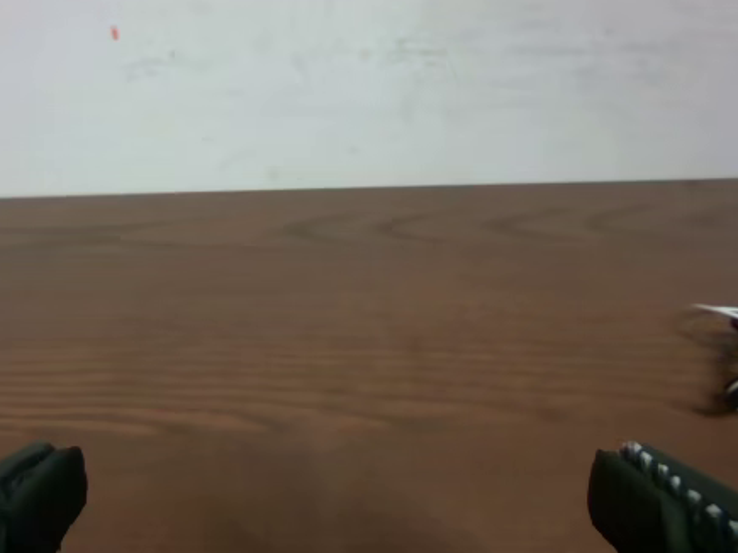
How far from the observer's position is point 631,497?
90 millimetres

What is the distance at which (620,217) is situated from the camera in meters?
0.55

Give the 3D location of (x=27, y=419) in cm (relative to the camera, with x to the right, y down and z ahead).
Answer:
(-20.4, 8.6, 31.7)

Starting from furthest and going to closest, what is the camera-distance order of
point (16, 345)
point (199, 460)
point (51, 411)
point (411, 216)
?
point (411, 216) → point (16, 345) → point (51, 411) → point (199, 460)

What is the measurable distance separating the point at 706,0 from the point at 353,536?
0.59 metres

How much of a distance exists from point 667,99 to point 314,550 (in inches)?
22.50

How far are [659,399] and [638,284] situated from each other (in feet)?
0.45

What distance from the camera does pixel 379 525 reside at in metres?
0.27

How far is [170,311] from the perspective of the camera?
0.41m

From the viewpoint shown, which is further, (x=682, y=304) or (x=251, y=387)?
(x=682, y=304)

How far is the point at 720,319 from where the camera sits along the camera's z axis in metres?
0.41

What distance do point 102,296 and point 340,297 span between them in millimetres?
191

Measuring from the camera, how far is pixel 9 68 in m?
0.53

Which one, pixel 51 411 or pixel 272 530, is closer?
pixel 272 530

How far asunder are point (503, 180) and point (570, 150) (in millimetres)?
78

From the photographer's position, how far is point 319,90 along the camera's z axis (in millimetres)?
560

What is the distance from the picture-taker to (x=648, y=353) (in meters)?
0.38

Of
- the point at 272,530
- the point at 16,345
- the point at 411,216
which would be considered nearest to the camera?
the point at 272,530

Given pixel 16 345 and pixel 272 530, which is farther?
pixel 16 345

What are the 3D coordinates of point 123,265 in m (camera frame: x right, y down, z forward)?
(-0.215, -0.010, 0.469)

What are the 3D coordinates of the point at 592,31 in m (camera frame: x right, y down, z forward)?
(0.219, -0.241, 0.551)

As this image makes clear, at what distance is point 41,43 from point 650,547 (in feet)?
2.04

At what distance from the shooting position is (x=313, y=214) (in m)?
0.56
